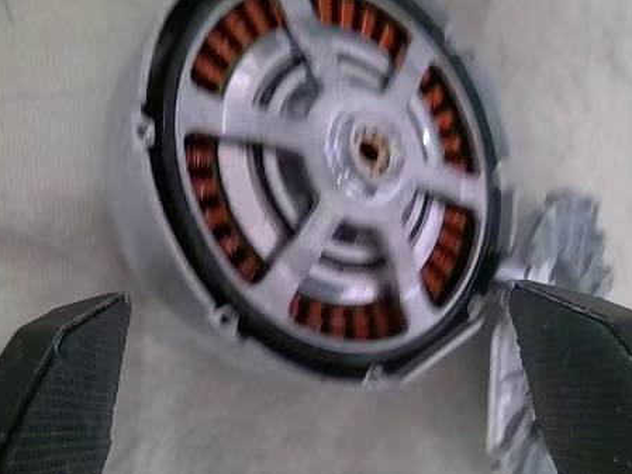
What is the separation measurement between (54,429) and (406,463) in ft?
0.343

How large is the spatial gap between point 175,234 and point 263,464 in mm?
58

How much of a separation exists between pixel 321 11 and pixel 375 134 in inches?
1.10

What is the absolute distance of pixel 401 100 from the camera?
0.415ft

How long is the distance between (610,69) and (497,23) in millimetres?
70

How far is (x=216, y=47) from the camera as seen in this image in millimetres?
105

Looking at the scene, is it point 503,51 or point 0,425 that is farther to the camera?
point 503,51

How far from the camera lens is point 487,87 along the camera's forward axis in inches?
5.69

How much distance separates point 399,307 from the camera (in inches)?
4.75

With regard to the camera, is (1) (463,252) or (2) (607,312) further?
(1) (463,252)

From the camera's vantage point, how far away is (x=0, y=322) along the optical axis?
3.71 inches

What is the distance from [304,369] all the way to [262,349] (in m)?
0.010

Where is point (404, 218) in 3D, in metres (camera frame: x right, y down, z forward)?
(0.019, -0.004, 0.125)

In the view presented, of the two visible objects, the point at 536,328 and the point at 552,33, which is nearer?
the point at 536,328

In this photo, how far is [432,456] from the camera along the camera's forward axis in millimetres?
150

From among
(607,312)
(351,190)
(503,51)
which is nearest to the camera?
(607,312)

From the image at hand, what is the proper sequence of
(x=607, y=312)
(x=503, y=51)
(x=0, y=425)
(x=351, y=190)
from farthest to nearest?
(x=503, y=51), (x=351, y=190), (x=607, y=312), (x=0, y=425)

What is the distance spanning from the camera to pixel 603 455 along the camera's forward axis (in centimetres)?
7.4

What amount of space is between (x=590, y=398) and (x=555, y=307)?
16mm

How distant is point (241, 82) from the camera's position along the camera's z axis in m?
0.107

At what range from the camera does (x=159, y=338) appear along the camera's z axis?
107 mm

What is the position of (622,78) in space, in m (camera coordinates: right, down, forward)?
(0.124, -0.064, 0.239)

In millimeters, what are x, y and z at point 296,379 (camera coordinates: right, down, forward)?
(-4, 31, 120)
